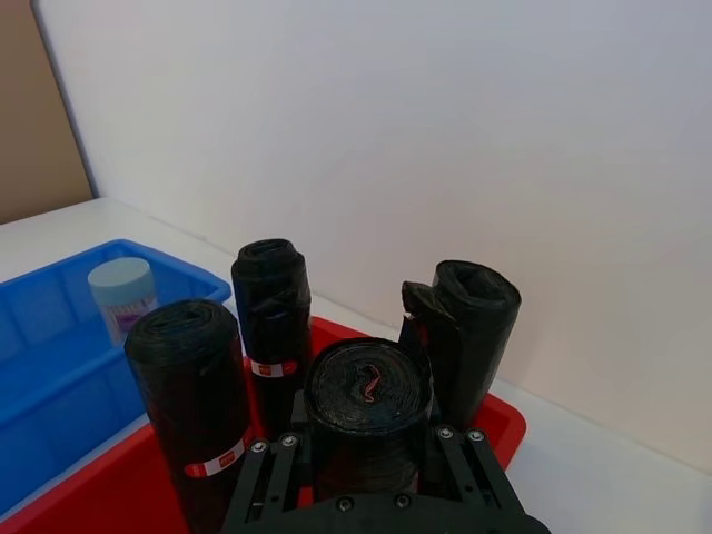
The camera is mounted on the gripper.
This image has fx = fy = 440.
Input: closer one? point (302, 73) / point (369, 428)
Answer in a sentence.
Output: Comparing point (302, 73) and point (369, 428), the smaller distance from the camera belongs to point (369, 428).
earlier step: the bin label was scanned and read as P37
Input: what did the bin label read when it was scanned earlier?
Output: P37
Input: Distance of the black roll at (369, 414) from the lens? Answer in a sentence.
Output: From the lens, the black roll at (369, 414) is about 13.4 cm away.
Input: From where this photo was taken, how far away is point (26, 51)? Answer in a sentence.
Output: By my estimate, point (26, 51) is 63.8 cm from the camera.
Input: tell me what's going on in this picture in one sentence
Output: a dark gripper is at a black plastic roll, with other black rolls standing around it by a red bin and a blue bin holding a pale-lidded container against a white wall.
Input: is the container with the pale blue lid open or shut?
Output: shut
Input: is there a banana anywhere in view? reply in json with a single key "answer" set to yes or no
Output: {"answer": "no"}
